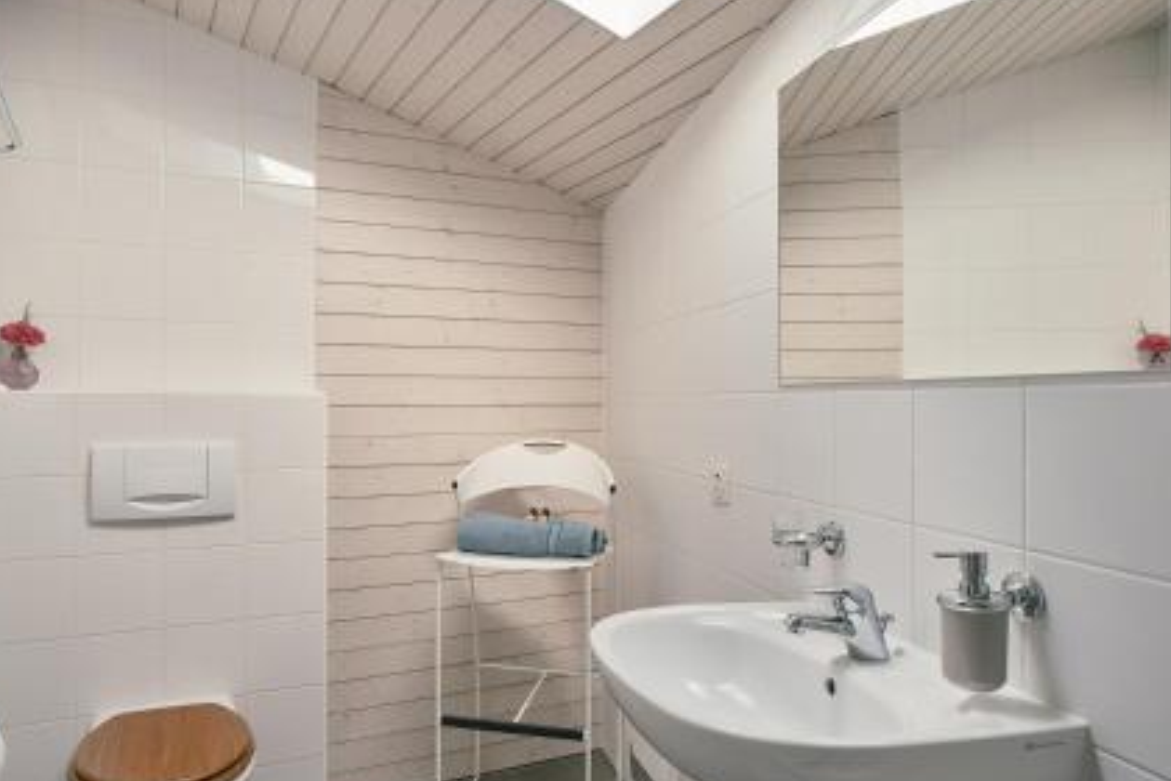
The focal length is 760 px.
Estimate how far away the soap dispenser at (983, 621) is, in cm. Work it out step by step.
Endpoints: (982, 551), (982, 692)
Physical size ≈ 19.3 cm
Size in the image = 692 - 551 = 141 px
Distance = focal length * physical size / size in the image = 760 * 19.3 / 141 = 104.0 cm
